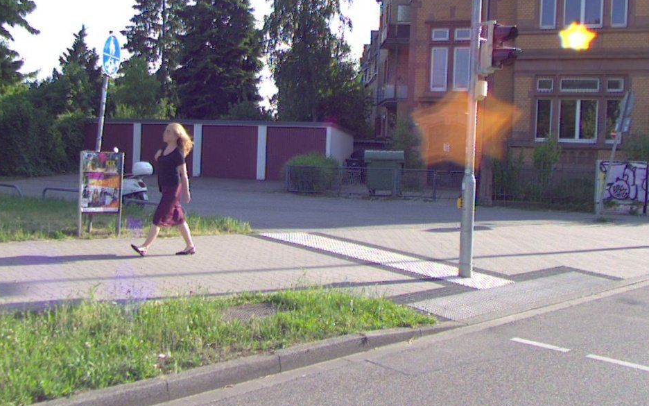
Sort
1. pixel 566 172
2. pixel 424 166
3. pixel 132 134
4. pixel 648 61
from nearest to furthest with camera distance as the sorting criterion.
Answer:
pixel 566 172 → pixel 648 61 → pixel 424 166 → pixel 132 134

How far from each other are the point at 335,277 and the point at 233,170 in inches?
815

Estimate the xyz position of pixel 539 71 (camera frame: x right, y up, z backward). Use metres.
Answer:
(7.17, 4.32, -24.42)

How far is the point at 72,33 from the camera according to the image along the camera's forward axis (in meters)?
65.9

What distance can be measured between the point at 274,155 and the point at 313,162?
629 centimetres

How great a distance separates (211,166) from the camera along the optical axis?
2859 centimetres

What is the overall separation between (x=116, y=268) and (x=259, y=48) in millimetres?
38625

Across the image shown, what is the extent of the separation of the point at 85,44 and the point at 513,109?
52.4 meters

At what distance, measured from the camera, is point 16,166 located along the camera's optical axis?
23770 millimetres

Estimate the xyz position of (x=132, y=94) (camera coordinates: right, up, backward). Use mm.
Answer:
(-10529, 5720, -36556)

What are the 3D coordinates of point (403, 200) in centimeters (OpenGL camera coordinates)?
(224, 8, -2063)

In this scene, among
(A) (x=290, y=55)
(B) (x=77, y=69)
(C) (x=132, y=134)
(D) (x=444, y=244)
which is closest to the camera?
(D) (x=444, y=244)

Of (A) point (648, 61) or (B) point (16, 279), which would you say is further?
(A) point (648, 61)

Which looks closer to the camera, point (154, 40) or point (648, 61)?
point (648, 61)

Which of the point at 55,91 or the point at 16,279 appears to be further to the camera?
the point at 55,91

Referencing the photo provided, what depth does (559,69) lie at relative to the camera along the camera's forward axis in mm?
24277

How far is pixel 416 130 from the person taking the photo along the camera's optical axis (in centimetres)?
2707

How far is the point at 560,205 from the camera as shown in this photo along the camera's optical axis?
66.7 ft

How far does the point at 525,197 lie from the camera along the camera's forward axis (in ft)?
68.5

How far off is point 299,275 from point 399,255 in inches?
93.1

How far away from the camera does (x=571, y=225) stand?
49.8 ft

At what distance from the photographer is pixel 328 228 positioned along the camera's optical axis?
494 inches

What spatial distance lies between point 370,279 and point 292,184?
14.3 metres
